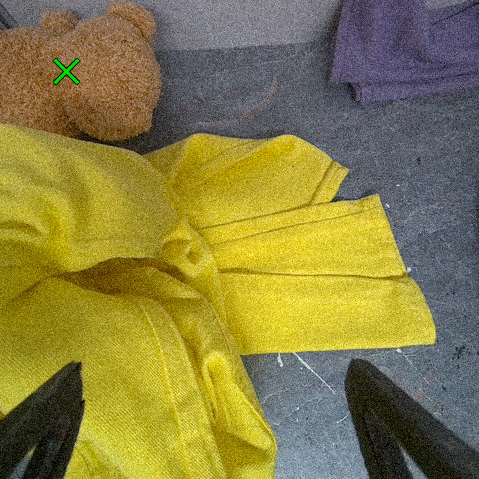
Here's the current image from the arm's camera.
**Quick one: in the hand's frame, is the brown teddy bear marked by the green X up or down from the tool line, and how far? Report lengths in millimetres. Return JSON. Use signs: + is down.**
{"down_mm": -99}

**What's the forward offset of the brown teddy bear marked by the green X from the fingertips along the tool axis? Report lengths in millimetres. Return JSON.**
{"answer_mm": 263}

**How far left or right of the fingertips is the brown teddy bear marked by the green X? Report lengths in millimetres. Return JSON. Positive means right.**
{"right_mm": -159}

